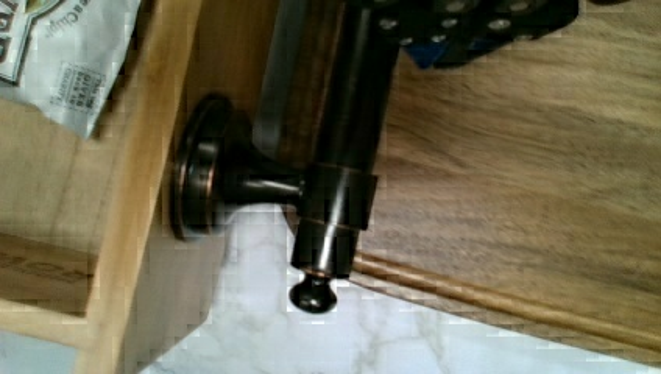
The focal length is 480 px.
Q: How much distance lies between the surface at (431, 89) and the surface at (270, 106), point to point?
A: 0.081 m
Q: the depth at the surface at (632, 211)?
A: 0.227 m
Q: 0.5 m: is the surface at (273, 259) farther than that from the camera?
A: No
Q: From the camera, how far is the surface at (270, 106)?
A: 0.247 m
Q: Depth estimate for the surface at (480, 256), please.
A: 0.229 m
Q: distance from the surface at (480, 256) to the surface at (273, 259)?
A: 0.103 m
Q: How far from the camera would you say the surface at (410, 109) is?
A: 0.233 m
